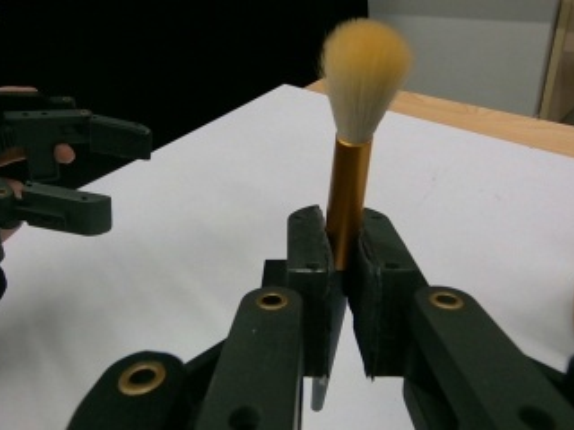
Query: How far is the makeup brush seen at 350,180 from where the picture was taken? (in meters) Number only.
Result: 0.09
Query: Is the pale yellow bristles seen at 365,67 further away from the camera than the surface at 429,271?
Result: no
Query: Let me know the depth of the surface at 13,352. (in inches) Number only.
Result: 12
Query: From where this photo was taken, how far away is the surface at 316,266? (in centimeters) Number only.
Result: 8
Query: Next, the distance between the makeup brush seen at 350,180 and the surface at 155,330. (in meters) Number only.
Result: 0.27
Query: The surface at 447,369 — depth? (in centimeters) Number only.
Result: 6
